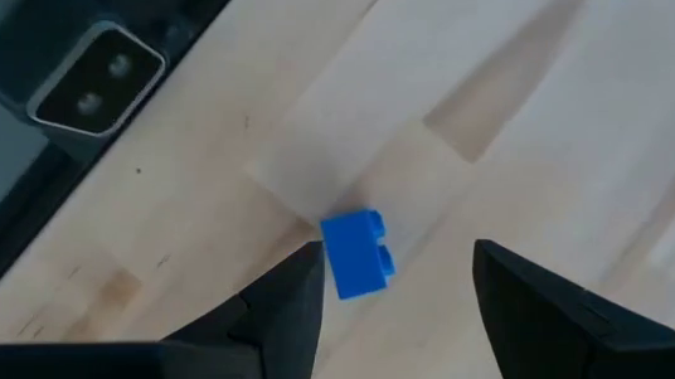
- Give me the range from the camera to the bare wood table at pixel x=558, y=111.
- 18.7 centimetres
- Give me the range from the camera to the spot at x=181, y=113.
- 18.8 centimetres
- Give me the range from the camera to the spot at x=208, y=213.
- 19.0 centimetres
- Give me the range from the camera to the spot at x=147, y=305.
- 19.2 centimetres
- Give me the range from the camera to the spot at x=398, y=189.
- 18.9 centimetres
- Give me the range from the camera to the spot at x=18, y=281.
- 19.2 centimetres
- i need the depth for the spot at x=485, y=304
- 9.5 centimetres
